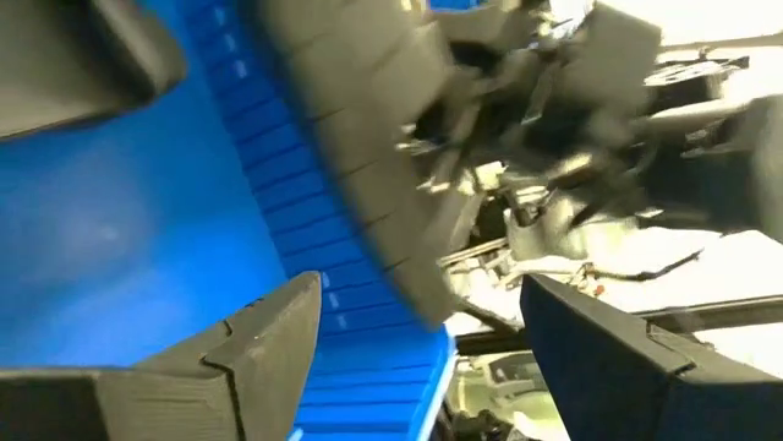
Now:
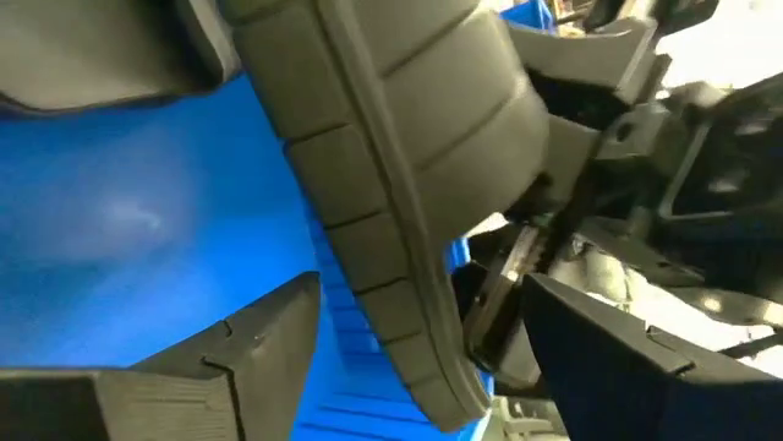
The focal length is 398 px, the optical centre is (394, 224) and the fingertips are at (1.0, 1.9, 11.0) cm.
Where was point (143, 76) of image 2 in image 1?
[77, 97]
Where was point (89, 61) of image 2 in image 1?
[24, 88]
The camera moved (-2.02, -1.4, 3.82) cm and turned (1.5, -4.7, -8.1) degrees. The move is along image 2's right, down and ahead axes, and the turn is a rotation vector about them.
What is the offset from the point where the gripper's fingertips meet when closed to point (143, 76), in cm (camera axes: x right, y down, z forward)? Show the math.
Same point in image 1: (77, 97)
Lens distortion: small
Without the rotation = (77, 97) rotated by (-1.5, 4.7, 8.1) degrees = (148, 77)
Disparity in x = 148 - 143 = 5 px, too small to triangulate
Depth ~ 26.6 cm
Right of the camera ~ -17.0 cm
Down from the camera ~ -10.0 cm
From the fingertips = (right, down, depth) - fingertips = (-17.0, -10.0, 26.6) - (1.0, 1.9, 11.0) = (-18.0, -11.9, 15.6) cm
Between the fingers? no
